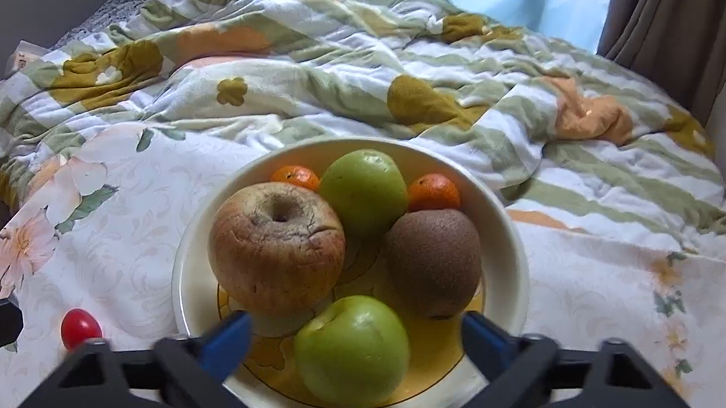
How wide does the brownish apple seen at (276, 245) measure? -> ~6.5 centimeters
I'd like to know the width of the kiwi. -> ~4.9 centimeters
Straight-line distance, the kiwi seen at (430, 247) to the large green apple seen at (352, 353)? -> ~7.8 centimeters
